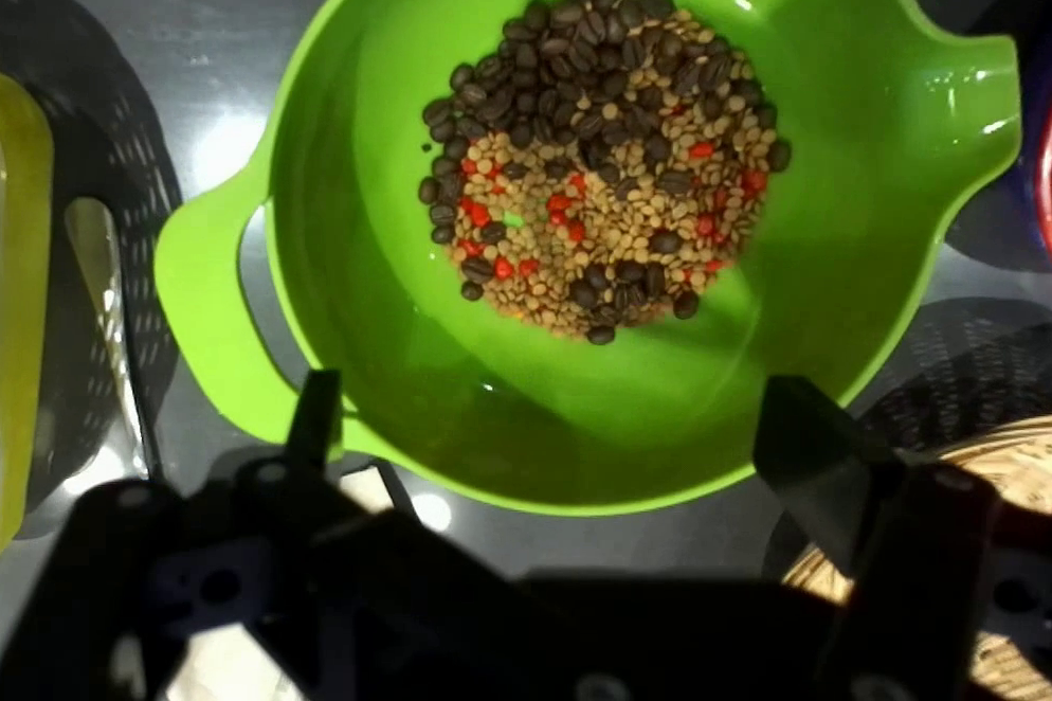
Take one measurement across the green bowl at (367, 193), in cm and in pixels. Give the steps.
Actual size ≈ 21.8 cm
Edge pixels: (166, 227), (946, 227)
Apparent size = 946 − 166 = 780 px
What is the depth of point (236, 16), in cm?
28.5
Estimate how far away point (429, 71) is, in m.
0.270
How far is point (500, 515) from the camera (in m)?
0.356
